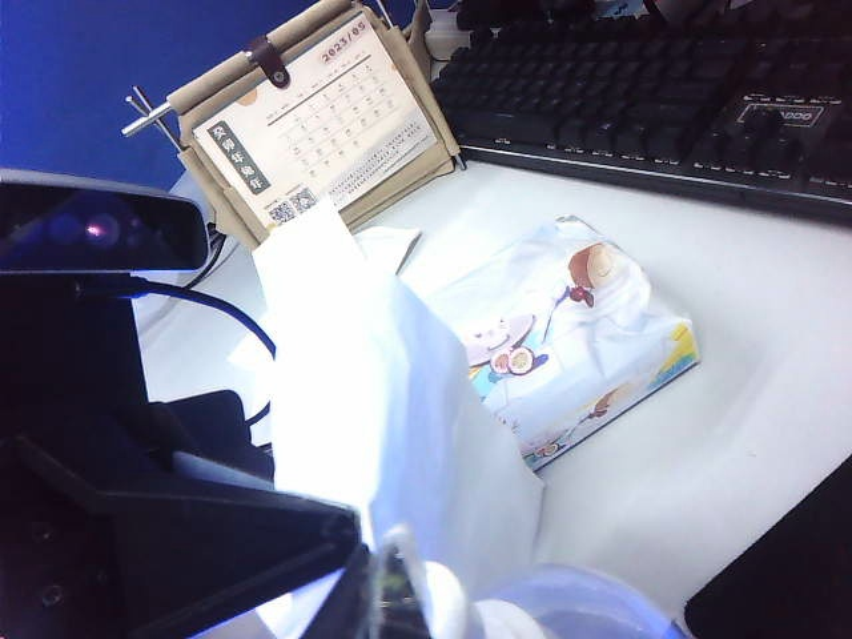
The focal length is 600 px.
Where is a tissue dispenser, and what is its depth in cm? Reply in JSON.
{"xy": [573, 333], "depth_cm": 26.9}
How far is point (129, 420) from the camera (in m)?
0.177
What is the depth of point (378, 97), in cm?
48.2
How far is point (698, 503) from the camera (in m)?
0.258
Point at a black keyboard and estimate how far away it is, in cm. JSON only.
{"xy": [640, 79], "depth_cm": 40.8}
